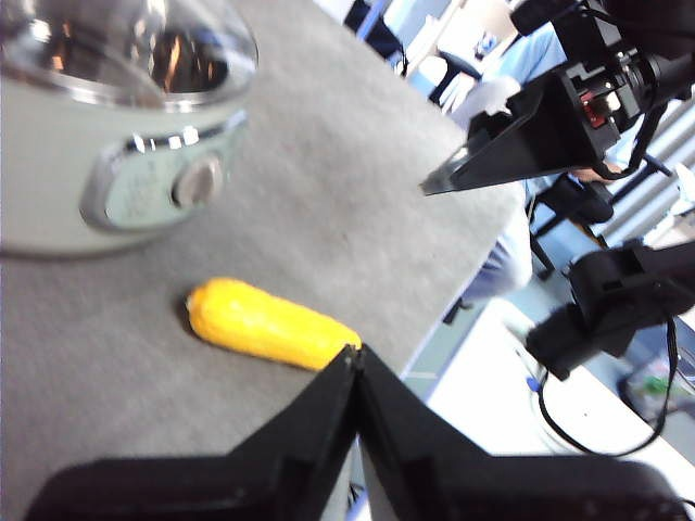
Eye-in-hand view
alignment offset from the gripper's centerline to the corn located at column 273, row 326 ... 56 mm to the left, 85 mm down
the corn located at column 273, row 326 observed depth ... 328 mm
